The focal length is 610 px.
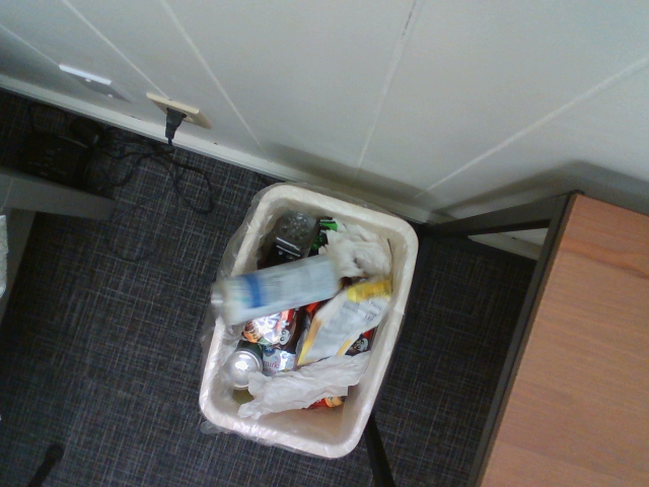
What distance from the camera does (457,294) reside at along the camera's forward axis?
49.43 inches

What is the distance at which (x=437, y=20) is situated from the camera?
0.338 m

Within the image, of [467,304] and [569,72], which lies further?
[467,304]

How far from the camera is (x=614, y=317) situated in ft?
1.562

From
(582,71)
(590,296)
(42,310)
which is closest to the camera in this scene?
(582,71)

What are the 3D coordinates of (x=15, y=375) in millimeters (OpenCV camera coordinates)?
(-620, 276, 1241)

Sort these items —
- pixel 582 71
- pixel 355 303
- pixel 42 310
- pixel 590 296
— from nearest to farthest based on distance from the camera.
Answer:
1. pixel 582 71
2. pixel 590 296
3. pixel 355 303
4. pixel 42 310

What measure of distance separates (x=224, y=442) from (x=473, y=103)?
99.6cm

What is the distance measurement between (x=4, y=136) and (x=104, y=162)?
21.2 cm

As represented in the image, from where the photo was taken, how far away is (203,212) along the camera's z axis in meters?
1.237

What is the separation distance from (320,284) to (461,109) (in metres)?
0.416

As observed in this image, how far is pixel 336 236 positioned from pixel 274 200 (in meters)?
0.109

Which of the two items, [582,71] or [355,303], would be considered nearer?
[582,71]

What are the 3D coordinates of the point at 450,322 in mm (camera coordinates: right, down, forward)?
(255, 172, 1256)

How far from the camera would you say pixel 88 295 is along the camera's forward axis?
1237mm

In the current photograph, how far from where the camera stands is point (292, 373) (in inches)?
35.43

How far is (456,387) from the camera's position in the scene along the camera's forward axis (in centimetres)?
125.8

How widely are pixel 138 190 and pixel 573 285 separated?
95.7 centimetres

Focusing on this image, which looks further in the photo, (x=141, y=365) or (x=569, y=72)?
(x=141, y=365)

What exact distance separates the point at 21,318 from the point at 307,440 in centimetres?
68.6

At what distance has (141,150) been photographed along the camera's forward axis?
123.9cm

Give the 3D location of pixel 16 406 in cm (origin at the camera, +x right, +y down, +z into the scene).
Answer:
(-62.0, 33.9, 124.6)

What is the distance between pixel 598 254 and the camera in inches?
18.73
